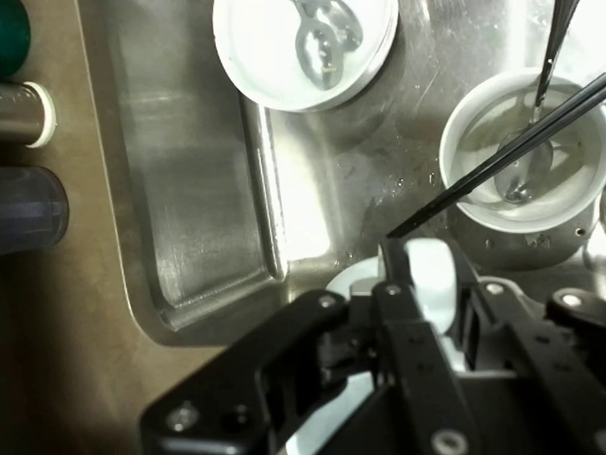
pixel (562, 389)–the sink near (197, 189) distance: 14 inches
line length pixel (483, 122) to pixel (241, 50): 9 inches
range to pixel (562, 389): 3 inches
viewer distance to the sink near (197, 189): 16 inches
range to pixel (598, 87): 11 inches
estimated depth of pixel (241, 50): 17 inches
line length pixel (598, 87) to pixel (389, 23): 7 inches
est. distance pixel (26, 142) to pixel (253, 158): 8 inches
